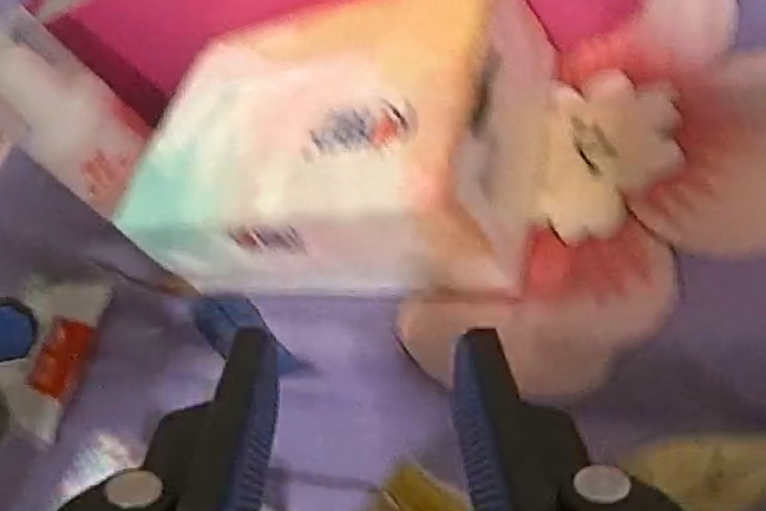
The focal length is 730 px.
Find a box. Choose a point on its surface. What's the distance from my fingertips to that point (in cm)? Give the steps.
Where the fingertips would meet: at (370, 368), depth ≈ 12.9 cm
Box: at (362, 144), depth ≈ 18.4 cm
Ahead = object depth - fingertip depth = 18.4 - 12.9 = 5.5 cm
Right of the fingertips ≈ -0.1 cm
Down from the fingertips ≈ -4.2 cm
Straight-line distance = √(ahead² + right² + down²) = √(5.5² + (-0.1)² + (-4.2)²) = 6.9 cm
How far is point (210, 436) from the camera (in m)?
0.088
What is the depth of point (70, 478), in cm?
25.1
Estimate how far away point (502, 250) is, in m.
0.187
